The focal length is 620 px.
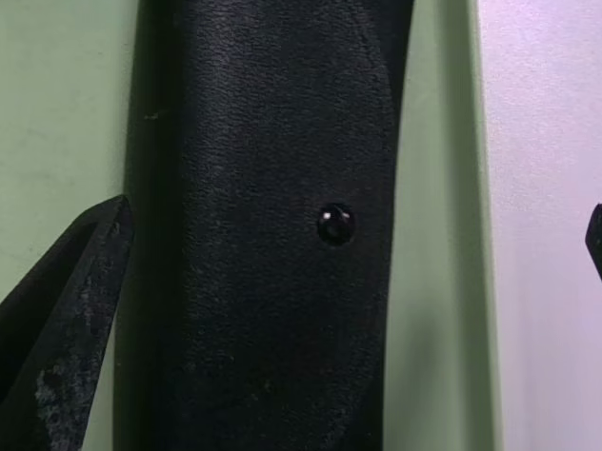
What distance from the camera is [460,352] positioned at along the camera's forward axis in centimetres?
18.5

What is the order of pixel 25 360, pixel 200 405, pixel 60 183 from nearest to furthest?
pixel 25 360 < pixel 200 405 < pixel 60 183

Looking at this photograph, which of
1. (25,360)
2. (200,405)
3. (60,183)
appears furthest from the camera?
(60,183)

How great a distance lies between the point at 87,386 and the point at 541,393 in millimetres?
146

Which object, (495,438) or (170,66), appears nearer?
(170,66)

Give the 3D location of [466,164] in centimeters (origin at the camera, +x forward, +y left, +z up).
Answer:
(18.3, -5.0, 1.8)

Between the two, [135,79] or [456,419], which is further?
[456,419]

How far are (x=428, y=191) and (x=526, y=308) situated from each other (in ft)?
0.159

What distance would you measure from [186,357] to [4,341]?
2.38 inches

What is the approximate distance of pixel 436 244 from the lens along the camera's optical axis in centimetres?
18.4

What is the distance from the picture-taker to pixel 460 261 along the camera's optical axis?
0.605 ft

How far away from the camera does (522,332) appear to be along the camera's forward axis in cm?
18.9

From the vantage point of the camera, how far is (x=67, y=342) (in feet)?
0.287

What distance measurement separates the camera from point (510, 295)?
0.188 metres

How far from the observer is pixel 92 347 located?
0.100 m

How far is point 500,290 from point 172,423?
0.345ft

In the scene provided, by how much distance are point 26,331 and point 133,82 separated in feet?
0.280

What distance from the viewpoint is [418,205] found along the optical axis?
0.601ft

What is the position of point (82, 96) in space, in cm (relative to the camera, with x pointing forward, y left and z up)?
(17.6, 6.2, 3.6)

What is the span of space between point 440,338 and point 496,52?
89mm

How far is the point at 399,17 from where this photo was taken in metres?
0.161

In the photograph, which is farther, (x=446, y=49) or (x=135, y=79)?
(x=446, y=49)

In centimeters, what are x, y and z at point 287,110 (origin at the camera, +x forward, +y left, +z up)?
(14.6, 0.3, 2.7)
